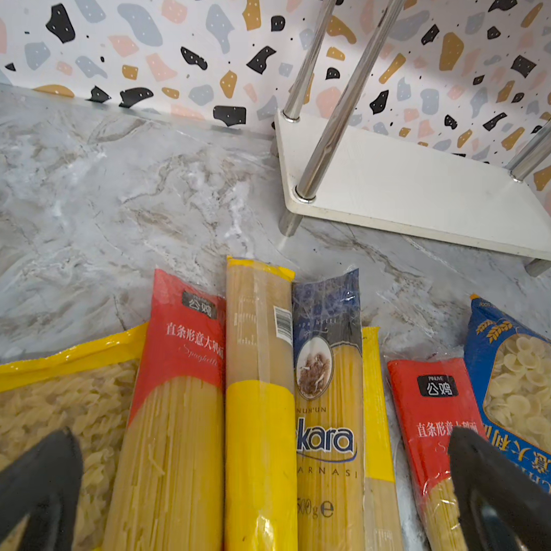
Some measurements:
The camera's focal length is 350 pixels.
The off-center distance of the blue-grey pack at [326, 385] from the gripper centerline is 5 centimeters right.
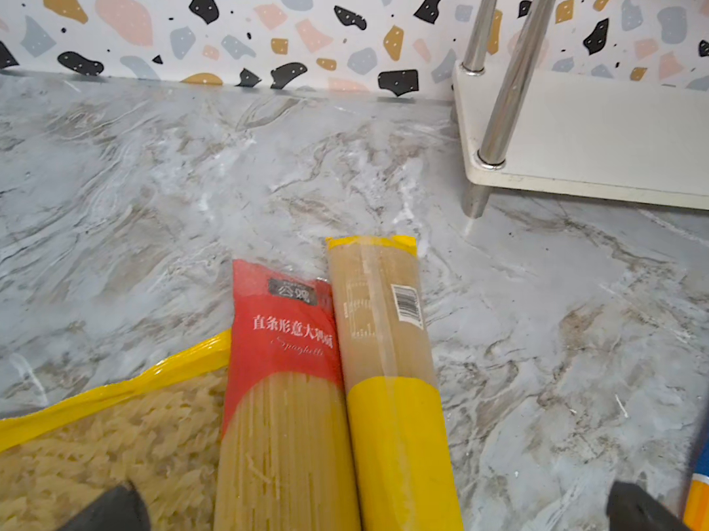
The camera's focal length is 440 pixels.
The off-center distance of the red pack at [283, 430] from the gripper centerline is 6 centimeters left.
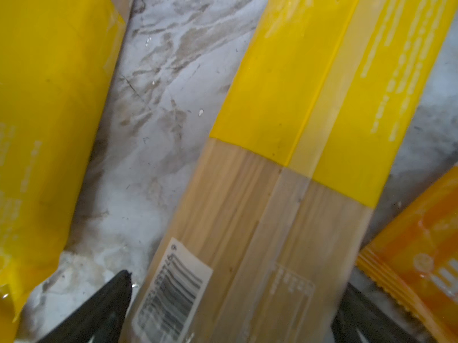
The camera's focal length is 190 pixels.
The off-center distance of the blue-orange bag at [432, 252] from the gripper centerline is 9 centimeters right.
